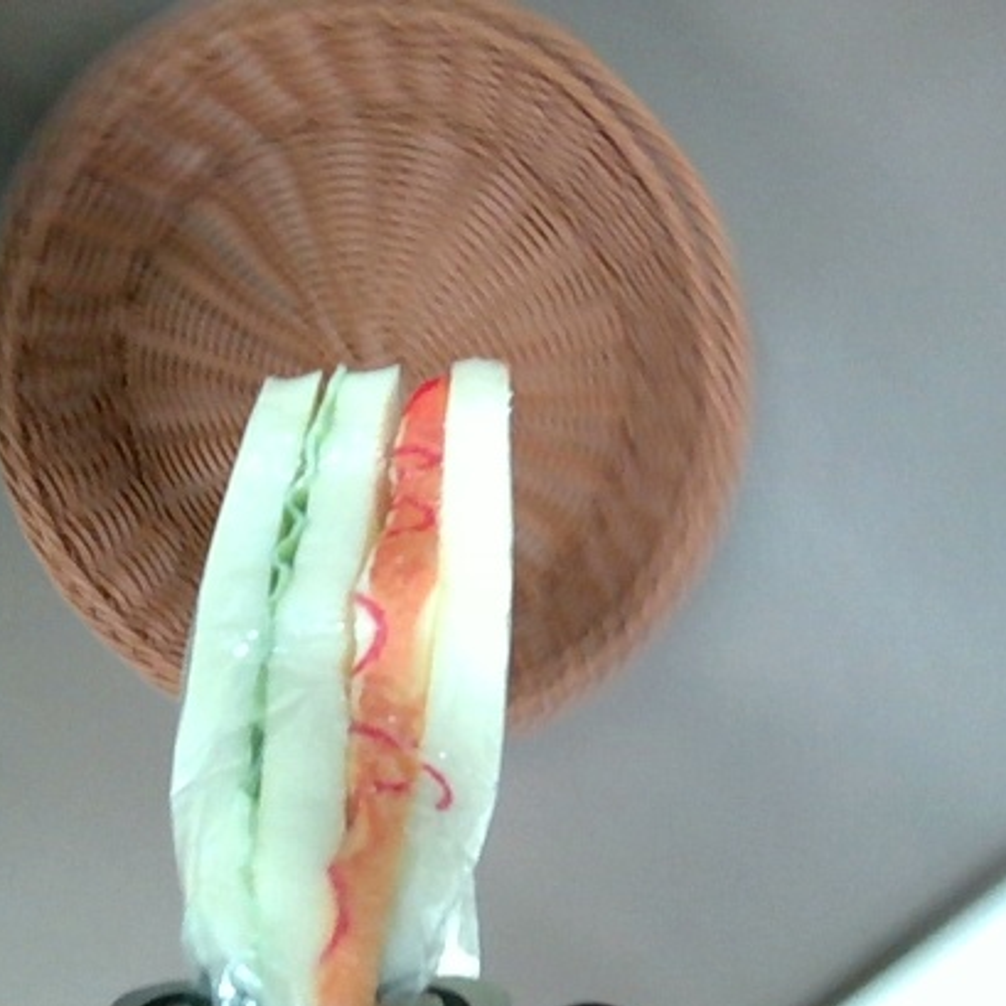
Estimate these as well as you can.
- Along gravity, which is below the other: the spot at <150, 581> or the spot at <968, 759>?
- The spot at <968, 759> is lower.
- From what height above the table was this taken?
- It's 42.5 centimeters up.
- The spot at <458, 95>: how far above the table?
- Its height is 2.1 centimeters.
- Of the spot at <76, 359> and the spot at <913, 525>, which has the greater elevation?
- The spot at <76, 359> is higher.
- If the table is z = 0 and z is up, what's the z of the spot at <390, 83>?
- Its height is 1.9 centimeters.
